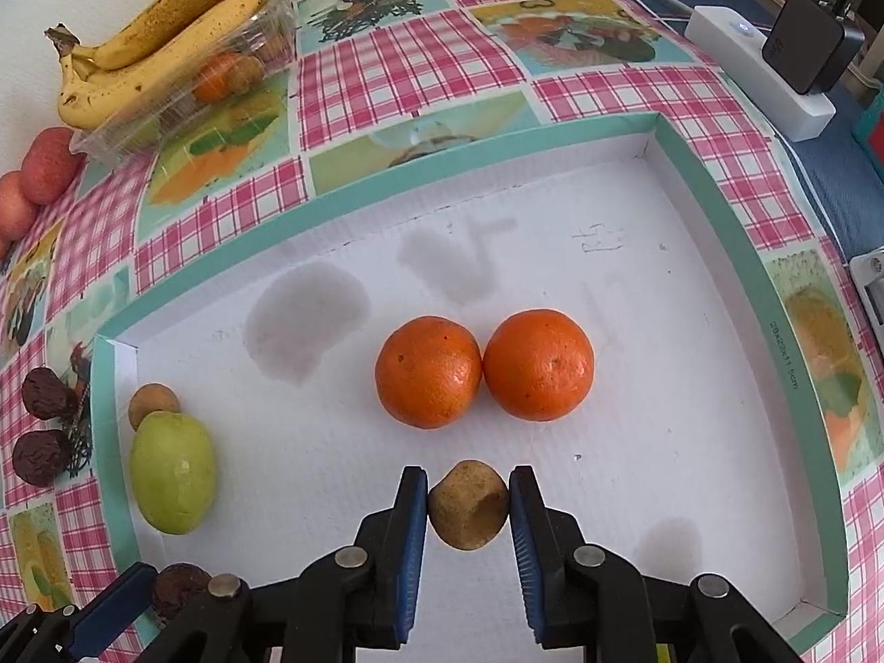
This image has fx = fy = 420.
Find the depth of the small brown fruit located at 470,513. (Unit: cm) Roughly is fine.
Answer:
11
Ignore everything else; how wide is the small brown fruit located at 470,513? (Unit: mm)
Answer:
25
